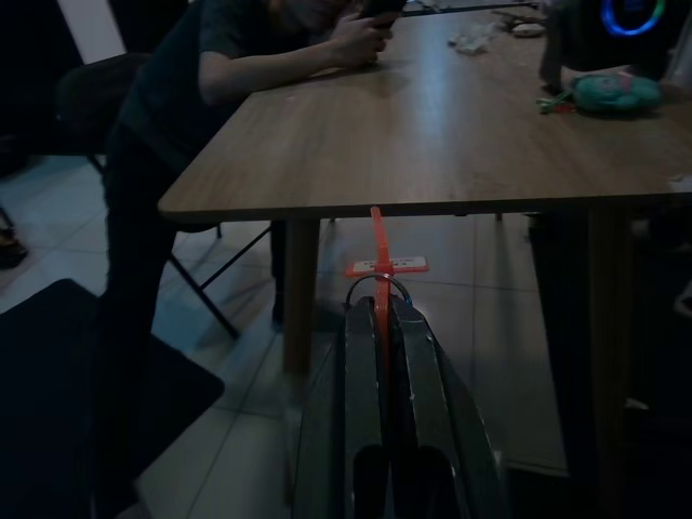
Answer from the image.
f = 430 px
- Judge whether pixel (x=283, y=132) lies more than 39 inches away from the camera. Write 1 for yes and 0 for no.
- 0
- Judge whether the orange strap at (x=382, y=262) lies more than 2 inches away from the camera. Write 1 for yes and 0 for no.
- 1
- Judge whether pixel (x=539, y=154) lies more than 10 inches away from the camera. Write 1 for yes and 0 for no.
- 1
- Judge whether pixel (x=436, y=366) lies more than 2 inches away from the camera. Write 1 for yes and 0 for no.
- 1
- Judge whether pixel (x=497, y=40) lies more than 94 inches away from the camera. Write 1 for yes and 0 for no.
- 0
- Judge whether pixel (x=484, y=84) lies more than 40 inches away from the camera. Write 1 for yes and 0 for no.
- 0
